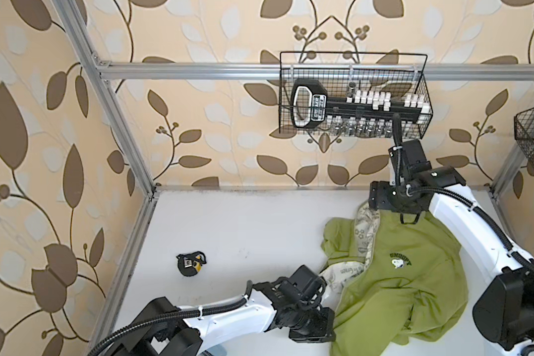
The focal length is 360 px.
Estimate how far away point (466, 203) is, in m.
0.60
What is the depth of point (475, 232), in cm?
57.5
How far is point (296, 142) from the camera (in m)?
1.12
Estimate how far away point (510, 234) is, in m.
1.18
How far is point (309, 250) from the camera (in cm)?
107.5
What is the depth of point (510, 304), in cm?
51.7
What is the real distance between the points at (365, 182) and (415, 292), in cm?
46.7
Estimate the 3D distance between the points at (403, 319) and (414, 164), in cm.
38.2
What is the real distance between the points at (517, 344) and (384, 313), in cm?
35.2
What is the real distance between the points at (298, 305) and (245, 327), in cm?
17.3
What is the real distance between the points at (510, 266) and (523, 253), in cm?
3.7
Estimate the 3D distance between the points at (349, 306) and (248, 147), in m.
0.58
